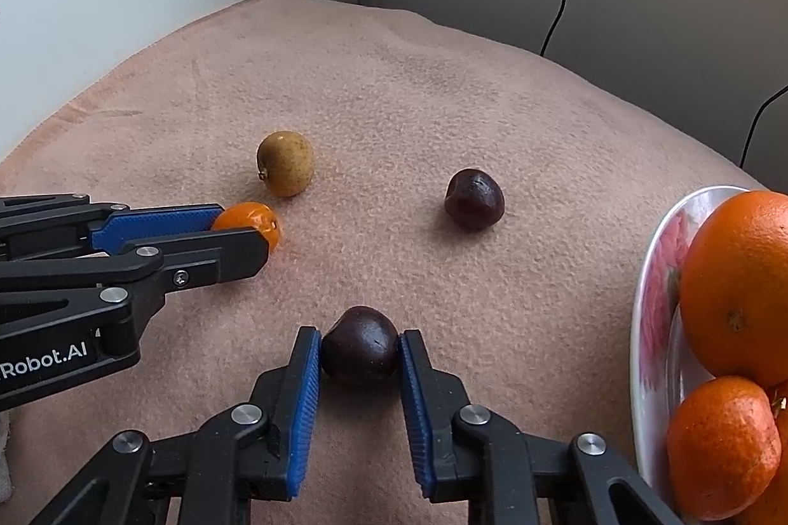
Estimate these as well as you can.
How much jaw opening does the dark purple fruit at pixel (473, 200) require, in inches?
About 1.0in across.
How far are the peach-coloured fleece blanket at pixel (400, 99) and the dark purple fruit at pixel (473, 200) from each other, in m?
Best guess: 0.092m.
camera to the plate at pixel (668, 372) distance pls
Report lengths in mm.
Looks like 92mm.
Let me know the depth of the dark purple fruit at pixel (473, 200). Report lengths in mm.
Around 145mm.
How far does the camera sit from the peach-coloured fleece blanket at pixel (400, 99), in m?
Approximately 0.209m.
